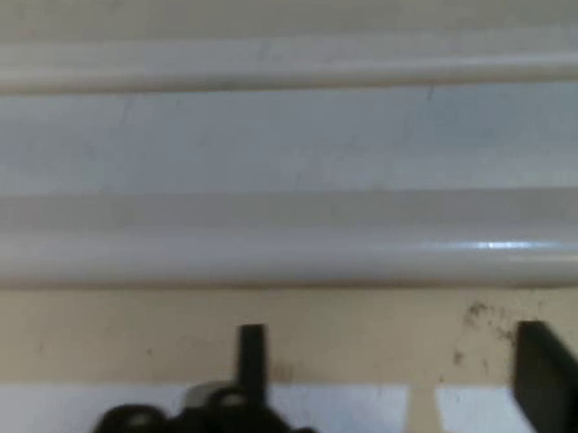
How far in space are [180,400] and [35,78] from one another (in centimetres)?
14.3

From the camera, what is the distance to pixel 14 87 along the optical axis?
0.312 metres

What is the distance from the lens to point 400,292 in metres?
0.279

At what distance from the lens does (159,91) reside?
0.309 metres

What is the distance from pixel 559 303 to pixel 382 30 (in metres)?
0.124

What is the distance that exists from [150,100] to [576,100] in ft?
0.532

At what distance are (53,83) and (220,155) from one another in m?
0.076

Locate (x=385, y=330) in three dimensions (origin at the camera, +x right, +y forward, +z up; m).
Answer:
(0.034, 0.275, -0.040)

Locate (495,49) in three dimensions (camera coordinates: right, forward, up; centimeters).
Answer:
(7.9, 30.8, 6.4)

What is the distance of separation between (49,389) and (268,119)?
12.9 centimetres

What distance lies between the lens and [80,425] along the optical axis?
0.269 meters

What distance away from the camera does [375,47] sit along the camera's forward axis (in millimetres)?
311

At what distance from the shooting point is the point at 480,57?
30.8 centimetres

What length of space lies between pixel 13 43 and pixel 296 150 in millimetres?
125

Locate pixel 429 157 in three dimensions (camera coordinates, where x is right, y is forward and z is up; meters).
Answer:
(0.053, 0.297, 0.022)

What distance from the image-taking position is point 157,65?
1.023ft

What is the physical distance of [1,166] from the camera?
0.301 metres

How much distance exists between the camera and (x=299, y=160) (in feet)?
0.978
